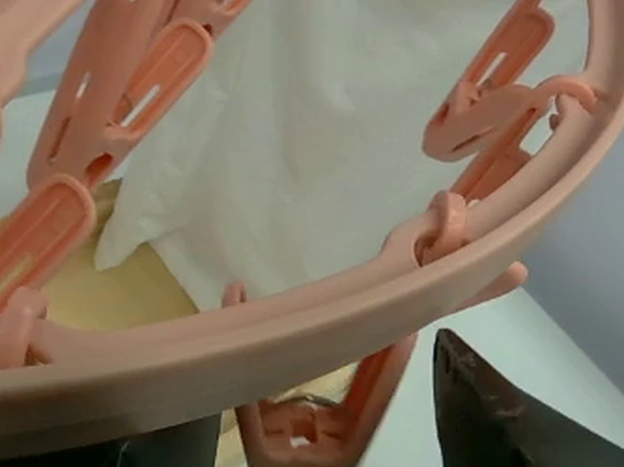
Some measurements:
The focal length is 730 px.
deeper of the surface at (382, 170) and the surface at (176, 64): the surface at (382, 170)
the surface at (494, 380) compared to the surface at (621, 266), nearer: the surface at (494, 380)
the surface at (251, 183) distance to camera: 20.5 inches
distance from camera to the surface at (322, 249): 19.7 inches
